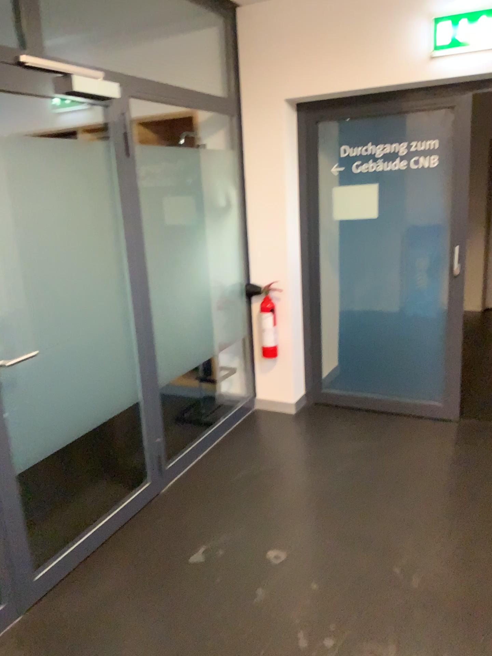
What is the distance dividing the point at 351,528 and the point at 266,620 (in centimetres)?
67

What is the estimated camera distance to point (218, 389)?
4.09 metres

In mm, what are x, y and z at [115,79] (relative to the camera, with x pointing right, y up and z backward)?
(-570, 1062, -2430)

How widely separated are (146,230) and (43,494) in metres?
1.51

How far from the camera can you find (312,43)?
10.5 feet

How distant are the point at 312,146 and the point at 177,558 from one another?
288 cm

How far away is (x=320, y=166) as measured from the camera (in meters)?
4.00

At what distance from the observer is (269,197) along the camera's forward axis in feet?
11.7

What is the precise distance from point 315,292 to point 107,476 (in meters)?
1.81

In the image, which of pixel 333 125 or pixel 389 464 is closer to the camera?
pixel 389 464

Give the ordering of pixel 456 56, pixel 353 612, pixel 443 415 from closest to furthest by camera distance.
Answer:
pixel 353 612
pixel 456 56
pixel 443 415

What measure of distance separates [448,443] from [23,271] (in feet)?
8.26

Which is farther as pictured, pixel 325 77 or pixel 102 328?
pixel 325 77

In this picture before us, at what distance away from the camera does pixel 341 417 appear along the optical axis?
3748 mm

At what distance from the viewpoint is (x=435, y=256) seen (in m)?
3.41

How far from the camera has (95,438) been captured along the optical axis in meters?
3.66

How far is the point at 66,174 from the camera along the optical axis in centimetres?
222

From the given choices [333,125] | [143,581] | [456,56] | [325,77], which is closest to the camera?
[143,581]

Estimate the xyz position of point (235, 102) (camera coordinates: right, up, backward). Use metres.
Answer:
(-0.06, 1.38, -3.49)

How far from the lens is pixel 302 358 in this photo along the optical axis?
12.4 ft

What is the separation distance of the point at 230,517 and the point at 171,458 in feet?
2.20

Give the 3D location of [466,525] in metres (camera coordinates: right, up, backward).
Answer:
(1.00, -0.92, -2.49)

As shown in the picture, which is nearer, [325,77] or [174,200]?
[174,200]
